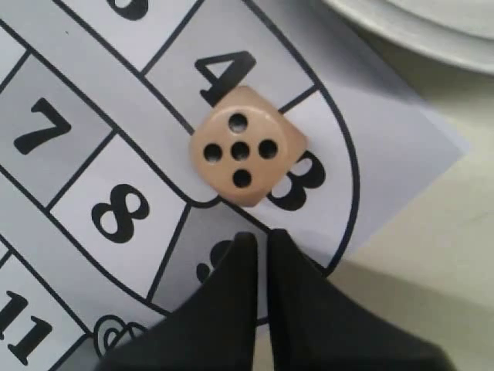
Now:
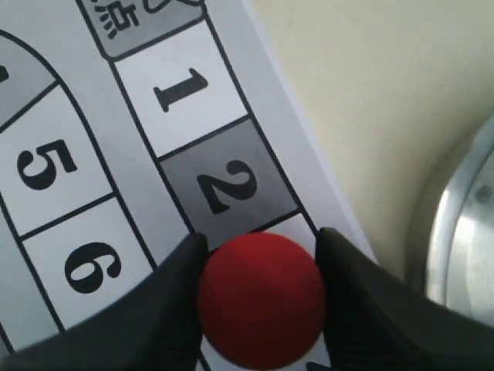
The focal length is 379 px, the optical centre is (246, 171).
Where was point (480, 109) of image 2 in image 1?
out of view
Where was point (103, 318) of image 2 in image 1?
on the gripper
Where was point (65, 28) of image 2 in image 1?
out of view
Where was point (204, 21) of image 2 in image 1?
out of view
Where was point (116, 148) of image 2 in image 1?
out of view
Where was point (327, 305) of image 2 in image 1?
on the gripper
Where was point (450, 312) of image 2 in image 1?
on the gripper
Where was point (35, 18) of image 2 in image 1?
out of view
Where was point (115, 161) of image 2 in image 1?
out of view
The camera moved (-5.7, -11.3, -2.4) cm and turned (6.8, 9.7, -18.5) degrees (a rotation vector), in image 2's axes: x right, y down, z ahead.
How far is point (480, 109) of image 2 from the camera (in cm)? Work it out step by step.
Match in image 1: out of view, so can't triangulate
Estimated depth ~ 16.8 cm
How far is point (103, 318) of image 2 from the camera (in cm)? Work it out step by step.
Match in image 1: it moves with the camera, so can't triangulate
Estimated depth ~ 7.1 cm
